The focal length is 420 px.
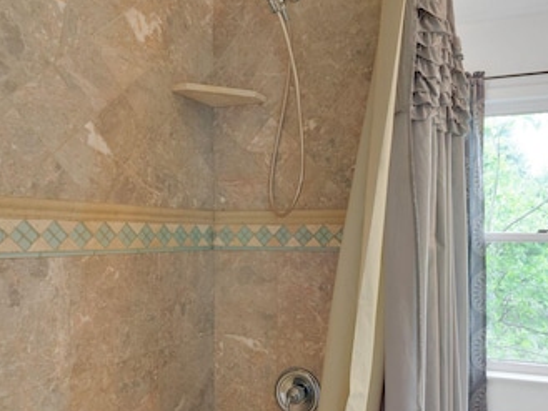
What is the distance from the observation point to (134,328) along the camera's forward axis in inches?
49.7

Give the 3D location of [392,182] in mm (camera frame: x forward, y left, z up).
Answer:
(952, -281, 53)

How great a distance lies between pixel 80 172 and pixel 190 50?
1.94 feet

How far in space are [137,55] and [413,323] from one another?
41.4 inches

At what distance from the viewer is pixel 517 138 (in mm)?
2556

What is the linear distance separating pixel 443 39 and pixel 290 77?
53 centimetres

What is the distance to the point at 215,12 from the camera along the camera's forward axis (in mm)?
1627

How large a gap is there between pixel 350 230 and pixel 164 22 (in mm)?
901

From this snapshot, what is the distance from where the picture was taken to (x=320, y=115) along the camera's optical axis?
4.63 ft

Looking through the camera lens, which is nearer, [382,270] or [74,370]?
[382,270]

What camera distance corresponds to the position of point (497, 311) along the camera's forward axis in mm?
2533

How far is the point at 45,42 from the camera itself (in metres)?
1.11

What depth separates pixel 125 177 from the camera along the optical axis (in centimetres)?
128

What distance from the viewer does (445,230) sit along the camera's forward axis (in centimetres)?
102

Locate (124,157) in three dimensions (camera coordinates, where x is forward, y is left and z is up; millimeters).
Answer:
(1277, 384, 123)

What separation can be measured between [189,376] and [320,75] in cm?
108

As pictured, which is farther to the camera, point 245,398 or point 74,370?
point 245,398

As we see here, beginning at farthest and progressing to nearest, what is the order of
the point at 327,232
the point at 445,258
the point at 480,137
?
the point at 480,137 → the point at 327,232 → the point at 445,258

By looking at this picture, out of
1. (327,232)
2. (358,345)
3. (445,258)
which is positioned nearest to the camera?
(358,345)

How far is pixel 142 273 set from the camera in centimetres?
130

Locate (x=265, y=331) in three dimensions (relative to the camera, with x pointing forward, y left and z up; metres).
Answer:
(1.45, 0.01, -0.44)

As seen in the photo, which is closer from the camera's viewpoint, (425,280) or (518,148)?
(425,280)

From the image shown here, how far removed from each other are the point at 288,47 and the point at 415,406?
1068 mm
